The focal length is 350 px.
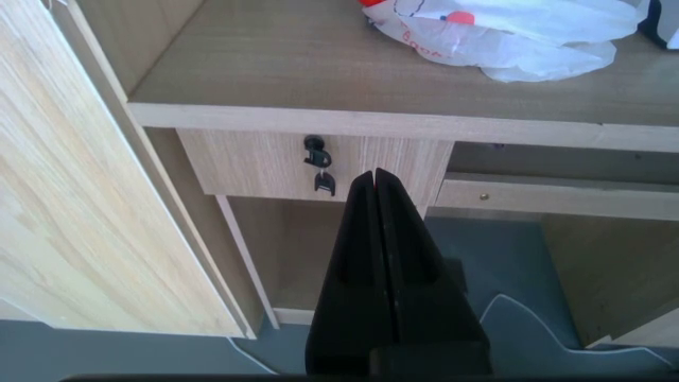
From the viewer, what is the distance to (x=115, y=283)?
588 mm

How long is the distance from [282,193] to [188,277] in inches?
10.39

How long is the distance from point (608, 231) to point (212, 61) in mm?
933

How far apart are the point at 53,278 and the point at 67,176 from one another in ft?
0.987

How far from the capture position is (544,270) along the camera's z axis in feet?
3.417

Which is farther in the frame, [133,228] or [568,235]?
[568,235]

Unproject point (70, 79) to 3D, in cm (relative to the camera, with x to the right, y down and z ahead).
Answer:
(-23.1, -10.4, 29.6)

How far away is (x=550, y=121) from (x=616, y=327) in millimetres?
759

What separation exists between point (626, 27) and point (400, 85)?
22.0cm

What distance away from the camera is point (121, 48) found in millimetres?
319

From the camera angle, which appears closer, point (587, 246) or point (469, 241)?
point (587, 246)

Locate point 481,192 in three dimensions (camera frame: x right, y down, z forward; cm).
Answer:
(17.3, -0.8, 41.9)

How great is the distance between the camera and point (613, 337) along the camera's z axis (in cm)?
81.5

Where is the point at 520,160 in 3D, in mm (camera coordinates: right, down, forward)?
(221, -46, 419)

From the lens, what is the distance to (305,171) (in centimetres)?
40.0

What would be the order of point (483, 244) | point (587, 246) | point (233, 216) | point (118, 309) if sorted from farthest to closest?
point (483, 244), point (587, 246), point (118, 309), point (233, 216)

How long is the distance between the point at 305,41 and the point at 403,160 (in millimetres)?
180

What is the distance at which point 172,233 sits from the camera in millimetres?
473

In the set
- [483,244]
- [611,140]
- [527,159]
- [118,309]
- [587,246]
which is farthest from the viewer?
[483,244]

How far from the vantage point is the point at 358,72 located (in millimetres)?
363

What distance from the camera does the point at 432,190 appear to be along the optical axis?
16.59 inches

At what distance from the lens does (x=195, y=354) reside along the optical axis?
93.9cm

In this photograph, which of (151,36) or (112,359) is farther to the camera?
(112,359)
